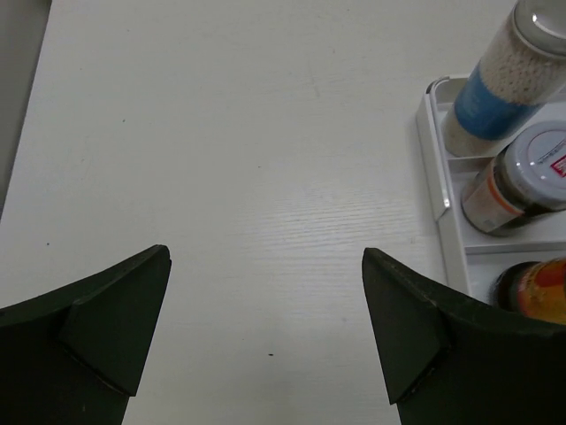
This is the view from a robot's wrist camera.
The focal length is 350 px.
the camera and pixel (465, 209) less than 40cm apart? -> yes
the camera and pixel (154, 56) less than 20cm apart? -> no
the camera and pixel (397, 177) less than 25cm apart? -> no
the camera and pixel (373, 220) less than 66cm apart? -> yes
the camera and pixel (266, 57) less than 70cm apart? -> yes
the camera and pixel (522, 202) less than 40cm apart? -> yes
